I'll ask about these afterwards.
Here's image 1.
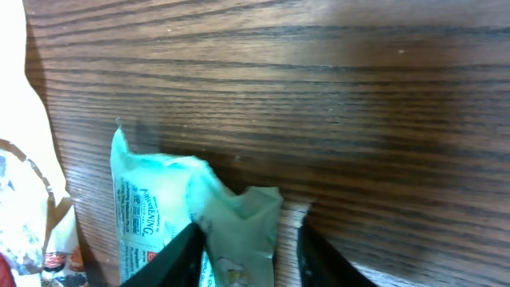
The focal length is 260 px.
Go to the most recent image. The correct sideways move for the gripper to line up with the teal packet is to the left.
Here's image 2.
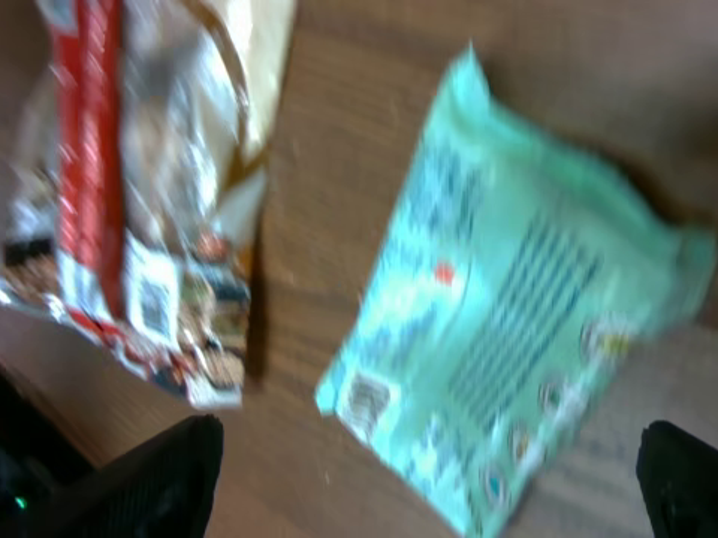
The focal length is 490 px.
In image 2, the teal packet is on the right.
